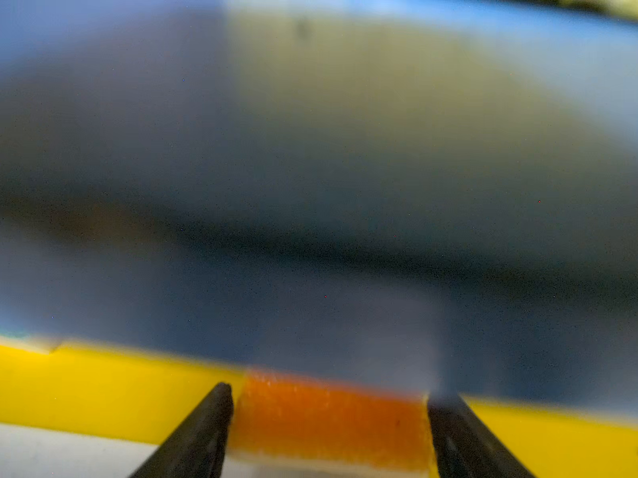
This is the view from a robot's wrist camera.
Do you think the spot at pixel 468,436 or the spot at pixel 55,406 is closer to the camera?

spot at pixel 468,436

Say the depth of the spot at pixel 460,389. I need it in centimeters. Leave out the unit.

10.3

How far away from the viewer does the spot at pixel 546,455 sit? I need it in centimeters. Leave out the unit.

11.3

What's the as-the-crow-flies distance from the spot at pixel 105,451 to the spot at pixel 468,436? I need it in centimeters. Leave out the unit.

13.9

